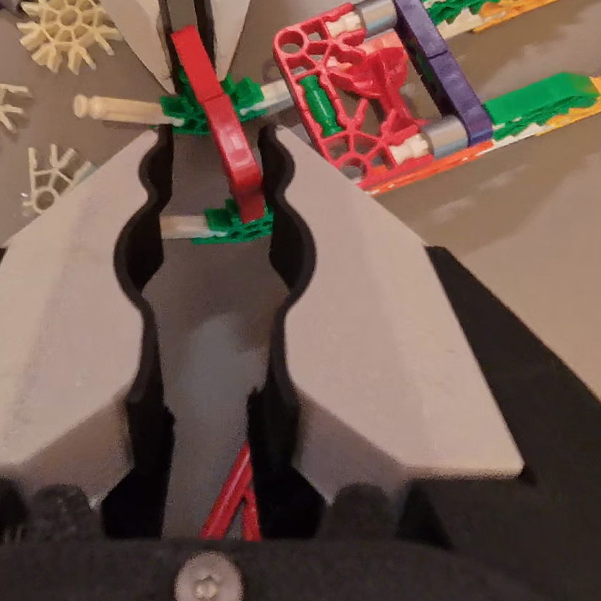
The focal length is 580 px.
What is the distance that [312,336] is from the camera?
8.1cm

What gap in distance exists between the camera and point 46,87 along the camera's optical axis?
0.182 meters

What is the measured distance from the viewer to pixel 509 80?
182 mm

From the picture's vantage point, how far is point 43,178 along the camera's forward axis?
17.8cm

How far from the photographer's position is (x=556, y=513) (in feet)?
0.226

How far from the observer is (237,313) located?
18.1 centimetres

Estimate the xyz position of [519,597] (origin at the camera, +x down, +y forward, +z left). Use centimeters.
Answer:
(2.4, 5.8, -1.7)

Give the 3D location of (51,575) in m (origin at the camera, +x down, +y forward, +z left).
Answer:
(0.023, 0.053, 0.022)

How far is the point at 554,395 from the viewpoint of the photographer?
3.15 inches

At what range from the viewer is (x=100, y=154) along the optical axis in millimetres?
182

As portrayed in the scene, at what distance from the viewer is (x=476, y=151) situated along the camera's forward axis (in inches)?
6.14
